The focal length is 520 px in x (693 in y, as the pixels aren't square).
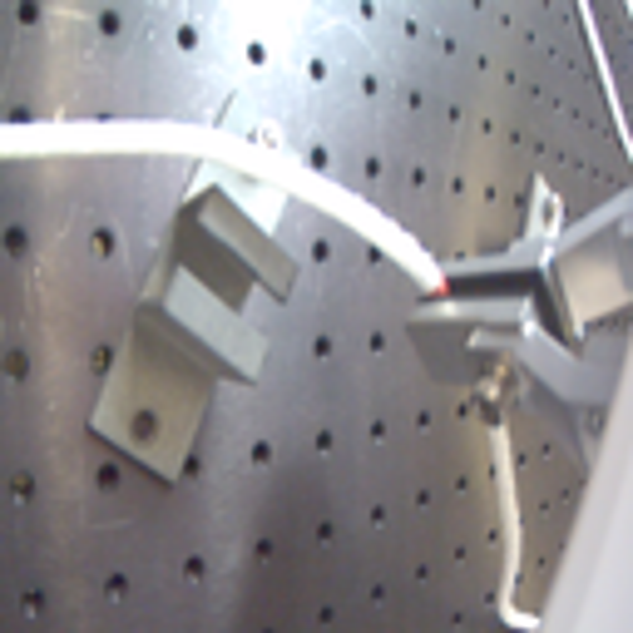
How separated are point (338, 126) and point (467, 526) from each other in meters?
0.141

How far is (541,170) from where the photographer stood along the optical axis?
0.260 m

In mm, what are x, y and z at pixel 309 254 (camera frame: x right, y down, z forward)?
(-4, -16, 172)

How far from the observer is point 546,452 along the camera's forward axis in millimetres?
264

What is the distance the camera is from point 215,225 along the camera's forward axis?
12.3cm

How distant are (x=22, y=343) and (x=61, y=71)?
5.6 cm

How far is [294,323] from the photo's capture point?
6.62 inches

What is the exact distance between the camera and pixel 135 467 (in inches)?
5.40

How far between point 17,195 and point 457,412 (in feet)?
0.596

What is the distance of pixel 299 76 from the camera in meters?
0.170

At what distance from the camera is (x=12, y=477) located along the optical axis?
0.383ft

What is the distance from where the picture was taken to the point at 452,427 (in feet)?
0.699

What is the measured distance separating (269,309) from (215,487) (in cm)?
4.5

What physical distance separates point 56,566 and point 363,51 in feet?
0.548

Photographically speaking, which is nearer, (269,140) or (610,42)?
(269,140)

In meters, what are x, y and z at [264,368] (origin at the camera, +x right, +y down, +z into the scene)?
(-0.018, 0.011, 0.162)

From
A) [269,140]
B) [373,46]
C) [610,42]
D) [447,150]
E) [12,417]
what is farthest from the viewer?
[610,42]

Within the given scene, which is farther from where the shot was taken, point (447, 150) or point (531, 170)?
point (531, 170)

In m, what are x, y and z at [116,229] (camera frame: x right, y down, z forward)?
(-0.056, -0.019, 0.135)

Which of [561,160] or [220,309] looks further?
[561,160]

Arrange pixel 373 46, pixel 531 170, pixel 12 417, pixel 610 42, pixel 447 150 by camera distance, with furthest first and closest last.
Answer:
pixel 610 42, pixel 531 170, pixel 447 150, pixel 373 46, pixel 12 417

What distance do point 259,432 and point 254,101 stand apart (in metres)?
0.079

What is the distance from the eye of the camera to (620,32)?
35.2cm
